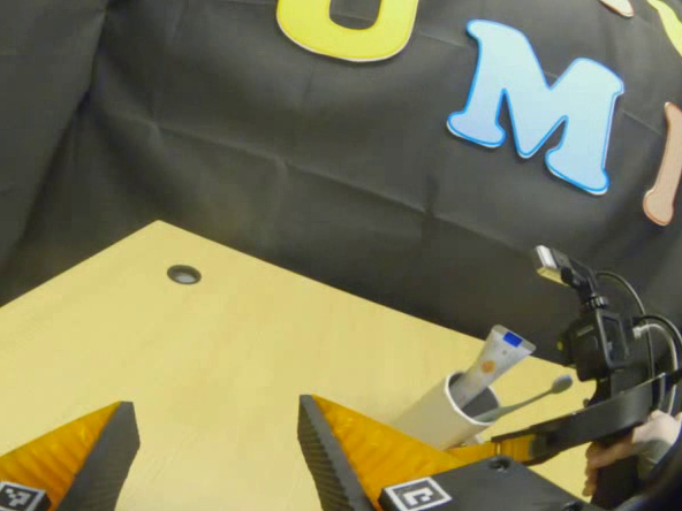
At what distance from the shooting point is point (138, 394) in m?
0.35

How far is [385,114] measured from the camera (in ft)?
2.40

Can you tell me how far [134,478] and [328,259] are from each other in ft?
2.09

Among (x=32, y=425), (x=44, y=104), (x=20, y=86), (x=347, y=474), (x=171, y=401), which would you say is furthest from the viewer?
(x=44, y=104)

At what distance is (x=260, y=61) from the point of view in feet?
2.33

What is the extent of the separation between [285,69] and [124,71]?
0.44 metres

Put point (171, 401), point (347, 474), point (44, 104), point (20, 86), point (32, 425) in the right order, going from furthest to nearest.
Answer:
point (44, 104) > point (20, 86) > point (171, 401) > point (32, 425) > point (347, 474)

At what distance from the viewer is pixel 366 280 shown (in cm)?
83.1

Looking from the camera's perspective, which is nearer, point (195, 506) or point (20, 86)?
point (195, 506)

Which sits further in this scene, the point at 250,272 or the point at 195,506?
the point at 250,272

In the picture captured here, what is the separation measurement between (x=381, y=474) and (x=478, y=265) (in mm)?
768

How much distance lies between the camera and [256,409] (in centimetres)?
41.0

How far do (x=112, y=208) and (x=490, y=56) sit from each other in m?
1.05

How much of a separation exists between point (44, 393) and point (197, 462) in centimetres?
19.1

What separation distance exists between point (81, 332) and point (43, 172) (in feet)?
1.99

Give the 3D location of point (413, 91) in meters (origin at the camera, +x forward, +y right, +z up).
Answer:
(0.715, 0.179, 0.385)

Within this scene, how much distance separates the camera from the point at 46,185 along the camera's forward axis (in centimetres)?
71.2

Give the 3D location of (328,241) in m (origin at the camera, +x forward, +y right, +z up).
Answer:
(0.813, -0.026, 0.036)

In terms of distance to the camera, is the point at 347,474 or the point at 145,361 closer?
the point at 347,474

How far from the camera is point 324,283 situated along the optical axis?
84.0 centimetres

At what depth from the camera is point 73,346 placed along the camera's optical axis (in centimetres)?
35.5

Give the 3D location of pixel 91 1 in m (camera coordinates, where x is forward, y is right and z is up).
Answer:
(0.557, -0.557, 0.749)

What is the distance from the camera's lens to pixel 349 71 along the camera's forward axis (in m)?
0.71
